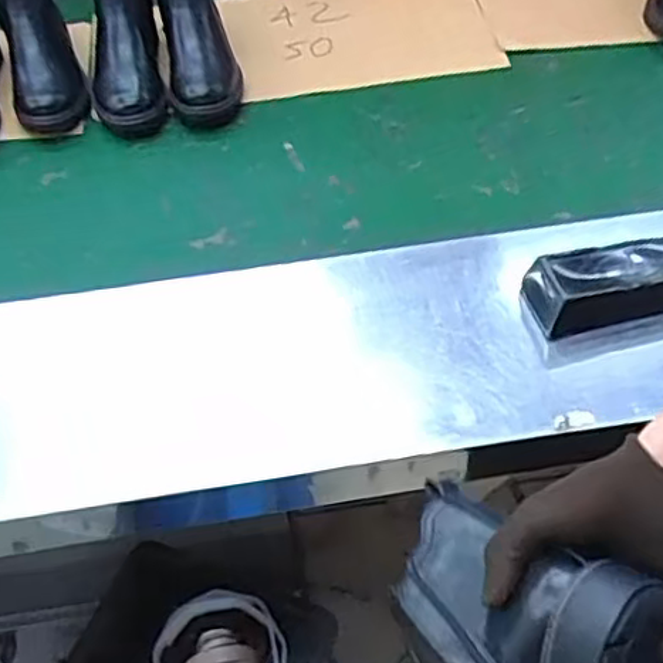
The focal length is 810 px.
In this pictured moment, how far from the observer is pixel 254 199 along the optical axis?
2.864 ft

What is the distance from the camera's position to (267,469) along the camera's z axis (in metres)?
0.633

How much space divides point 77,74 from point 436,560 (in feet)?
2.355

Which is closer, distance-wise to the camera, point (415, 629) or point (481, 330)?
point (415, 629)

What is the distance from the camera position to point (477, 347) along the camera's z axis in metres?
0.711

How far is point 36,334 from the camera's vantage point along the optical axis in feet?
2.340

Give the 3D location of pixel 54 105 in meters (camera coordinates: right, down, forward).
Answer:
(-0.314, -0.256, 0.915)

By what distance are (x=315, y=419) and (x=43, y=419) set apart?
0.746 feet

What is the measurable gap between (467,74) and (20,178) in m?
0.542

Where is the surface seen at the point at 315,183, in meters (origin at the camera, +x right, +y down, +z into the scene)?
(-0.017, -0.161, 0.888)

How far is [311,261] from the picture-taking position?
0.764 metres

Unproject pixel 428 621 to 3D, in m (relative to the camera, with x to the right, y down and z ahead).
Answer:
(0.058, 0.175, 0.487)

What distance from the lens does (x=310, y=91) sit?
1.029m

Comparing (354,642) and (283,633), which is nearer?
(283,633)

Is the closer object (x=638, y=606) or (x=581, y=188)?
(x=638, y=606)

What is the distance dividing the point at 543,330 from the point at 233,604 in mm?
605

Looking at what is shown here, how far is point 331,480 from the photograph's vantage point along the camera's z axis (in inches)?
25.28

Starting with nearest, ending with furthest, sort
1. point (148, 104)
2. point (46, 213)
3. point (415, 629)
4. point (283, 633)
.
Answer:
point (415, 629) → point (46, 213) → point (148, 104) → point (283, 633)

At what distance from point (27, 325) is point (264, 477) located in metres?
0.266

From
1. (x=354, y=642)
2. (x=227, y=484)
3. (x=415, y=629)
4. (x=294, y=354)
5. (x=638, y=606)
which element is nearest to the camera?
(x=638, y=606)

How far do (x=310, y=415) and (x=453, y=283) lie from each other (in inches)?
7.59

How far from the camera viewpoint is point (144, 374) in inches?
27.42

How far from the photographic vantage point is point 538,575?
465 millimetres
